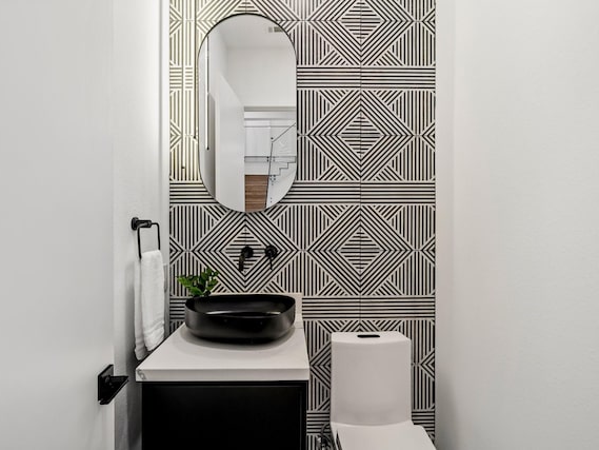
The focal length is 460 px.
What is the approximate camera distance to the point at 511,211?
1464mm

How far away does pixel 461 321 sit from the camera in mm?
1898

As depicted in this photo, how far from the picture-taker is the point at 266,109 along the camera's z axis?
2135 mm

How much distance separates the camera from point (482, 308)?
1689mm

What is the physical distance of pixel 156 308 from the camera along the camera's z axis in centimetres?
174

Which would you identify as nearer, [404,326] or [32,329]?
[32,329]

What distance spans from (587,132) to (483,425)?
44.1 inches

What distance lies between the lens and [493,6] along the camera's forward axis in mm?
1621

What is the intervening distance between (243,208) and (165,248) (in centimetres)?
40

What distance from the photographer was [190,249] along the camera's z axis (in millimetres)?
2144

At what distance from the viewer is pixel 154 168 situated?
6.36ft

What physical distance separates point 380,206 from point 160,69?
1.17 metres

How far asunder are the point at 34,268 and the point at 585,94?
4.02ft

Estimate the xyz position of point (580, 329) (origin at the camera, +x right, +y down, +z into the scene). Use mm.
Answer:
(686, 254, 1114)

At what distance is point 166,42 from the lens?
2.10 meters

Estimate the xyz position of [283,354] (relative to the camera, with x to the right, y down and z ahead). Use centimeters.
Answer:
(-5, 45, 160)

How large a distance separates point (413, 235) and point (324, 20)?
1.09 meters

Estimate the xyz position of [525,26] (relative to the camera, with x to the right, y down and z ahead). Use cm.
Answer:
(68, -60, 138)

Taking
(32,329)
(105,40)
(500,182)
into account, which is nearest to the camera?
(32,329)

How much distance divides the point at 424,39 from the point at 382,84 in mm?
291

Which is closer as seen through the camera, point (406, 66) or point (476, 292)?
point (476, 292)

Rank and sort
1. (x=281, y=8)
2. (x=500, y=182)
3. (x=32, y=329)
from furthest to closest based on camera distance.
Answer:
(x=281, y=8) > (x=500, y=182) > (x=32, y=329)

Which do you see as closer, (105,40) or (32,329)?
(32,329)
